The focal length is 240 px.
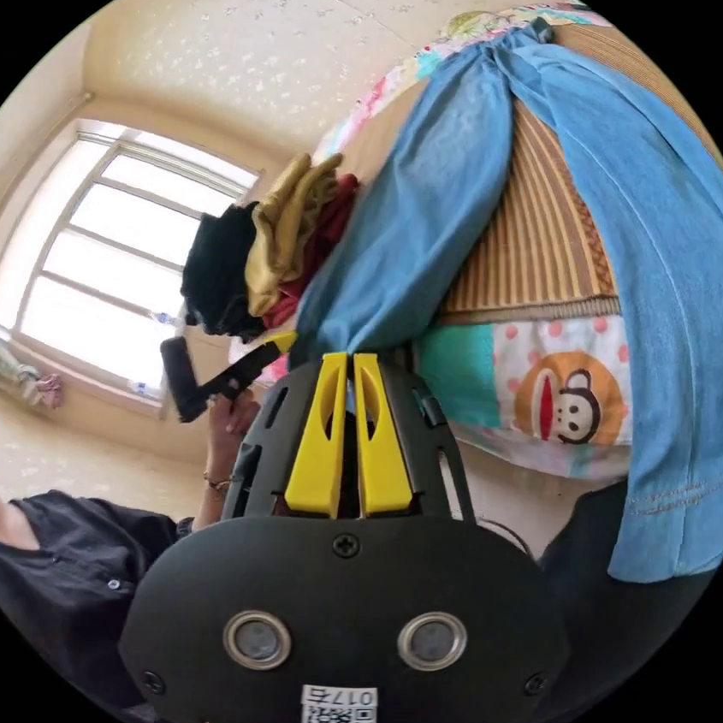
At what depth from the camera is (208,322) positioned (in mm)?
556

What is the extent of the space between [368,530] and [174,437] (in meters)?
1.626

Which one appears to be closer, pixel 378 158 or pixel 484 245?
pixel 484 245

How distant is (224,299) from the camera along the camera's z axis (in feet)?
1.726

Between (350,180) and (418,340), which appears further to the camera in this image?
(350,180)

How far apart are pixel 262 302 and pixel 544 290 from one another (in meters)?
0.452

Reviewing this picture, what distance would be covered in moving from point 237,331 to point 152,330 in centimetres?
111.4

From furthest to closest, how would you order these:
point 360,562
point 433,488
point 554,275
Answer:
point 554,275 → point 433,488 → point 360,562

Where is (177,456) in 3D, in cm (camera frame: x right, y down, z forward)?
(-112.2, 59.2, 113.4)

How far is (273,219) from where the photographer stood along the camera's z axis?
0.323 m

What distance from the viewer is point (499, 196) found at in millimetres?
152

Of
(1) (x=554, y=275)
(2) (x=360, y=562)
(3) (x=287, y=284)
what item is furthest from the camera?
(3) (x=287, y=284)

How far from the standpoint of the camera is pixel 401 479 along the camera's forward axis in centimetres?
6.5

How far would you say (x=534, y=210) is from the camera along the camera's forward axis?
133mm

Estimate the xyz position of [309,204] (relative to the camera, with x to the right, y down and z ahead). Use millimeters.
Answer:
(-82, -256, 336)

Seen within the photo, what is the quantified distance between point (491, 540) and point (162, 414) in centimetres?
163.1

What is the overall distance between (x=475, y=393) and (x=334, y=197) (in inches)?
16.41

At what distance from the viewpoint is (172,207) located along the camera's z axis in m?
1.163

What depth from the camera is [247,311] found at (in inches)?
21.74

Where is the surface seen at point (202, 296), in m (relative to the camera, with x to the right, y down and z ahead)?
(-0.390, -0.161, 0.496)

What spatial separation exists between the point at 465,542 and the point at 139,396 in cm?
170.3

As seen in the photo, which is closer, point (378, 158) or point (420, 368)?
point (420, 368)

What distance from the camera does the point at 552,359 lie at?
115mm
